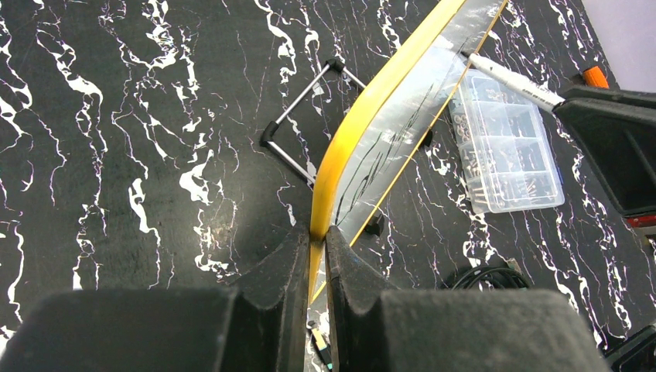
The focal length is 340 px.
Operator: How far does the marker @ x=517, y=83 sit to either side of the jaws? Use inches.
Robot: Probably 5.0 in right.
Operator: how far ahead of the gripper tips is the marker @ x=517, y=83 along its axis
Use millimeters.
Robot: It's 105 mm.
